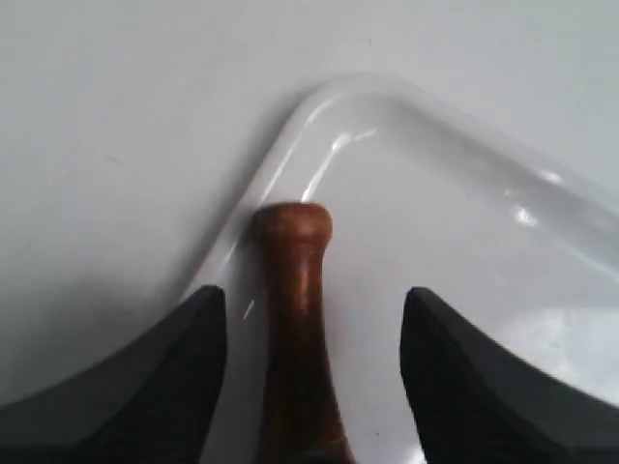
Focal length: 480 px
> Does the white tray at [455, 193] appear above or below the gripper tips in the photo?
In the photo, the white tray at [455, 193] is above the gripper tips.
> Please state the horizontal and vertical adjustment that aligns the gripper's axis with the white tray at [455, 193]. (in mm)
It's 49 millimetres to the right and 23 millimetres up.
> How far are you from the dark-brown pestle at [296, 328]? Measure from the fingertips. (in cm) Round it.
1 centimetre.
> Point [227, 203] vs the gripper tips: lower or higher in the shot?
Point [227, 203] is higher in the shot.
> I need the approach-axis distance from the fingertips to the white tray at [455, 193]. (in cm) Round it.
5 centimetres.
